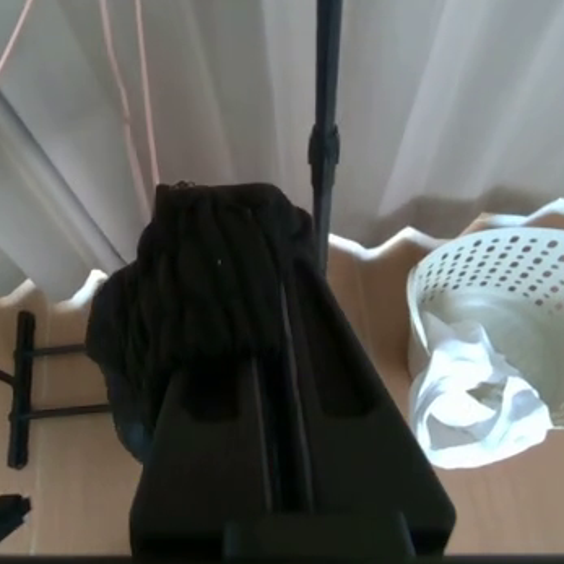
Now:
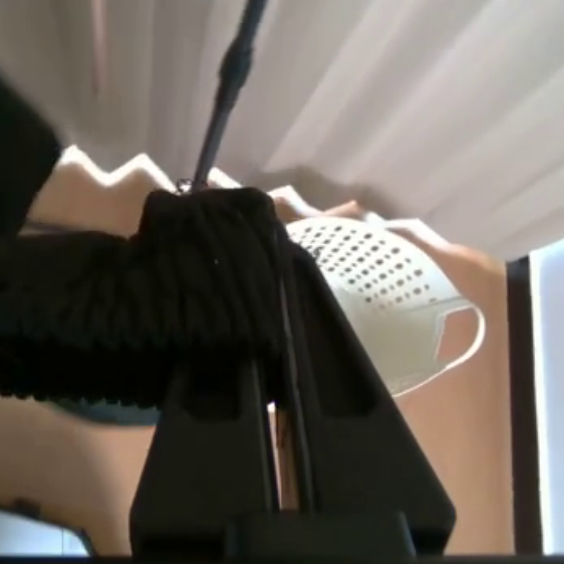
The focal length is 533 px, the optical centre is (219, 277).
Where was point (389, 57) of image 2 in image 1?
[469, 60]
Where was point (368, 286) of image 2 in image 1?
[533, 289]
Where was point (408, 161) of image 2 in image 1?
[529, 147]
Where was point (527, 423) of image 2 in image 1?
out of view
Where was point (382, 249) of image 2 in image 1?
[536, 247]
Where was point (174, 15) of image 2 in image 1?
[240, 110]
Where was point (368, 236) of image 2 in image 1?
[514, 239]
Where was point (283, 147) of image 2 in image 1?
[391, 188]
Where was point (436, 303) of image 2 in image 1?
out of view
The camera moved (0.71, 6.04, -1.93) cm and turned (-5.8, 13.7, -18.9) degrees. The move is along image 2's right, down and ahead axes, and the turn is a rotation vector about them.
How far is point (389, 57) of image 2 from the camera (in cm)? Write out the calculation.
In image 1: (469, 60)
Lens distortion: small
Without the rotation = (469, 60) rotated by (5.8, -13.7, 18.9) degrees = (395, 88)
Shift in y = 88 − 57 = 31 px
Pixels from centre = 88 − 277 = -189 px
Depth = (focal length × move down − pixels from centre × move ahead) ÷ shift = (533 × 6.04 − (-189) × (-1.93)) ÷ 31 = (3219.32 − 364.77) ÷ 31 = 2854.55 ÷ 31 = 92.1 cm
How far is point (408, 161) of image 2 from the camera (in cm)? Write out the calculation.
In image 1: (529, 147)
Lens distortion: small
Without the rotation = (529, 147) rotated by (5.8, -13.7, 18.9) degrees = (413, 186)
Shift in y = 186 − 161 = 25 px
Pixels from centre = 186 − 277 = -91 px
Depth = (focal length × move down − pixels from centre × move ahead) ÷ shift = (533 × 6.04 − (-91) × (-1.93)) ÷ 25 = (3219.32 − 175.63) ÷ 25 = 3043.69 ÷ 25 = 121.7 cm
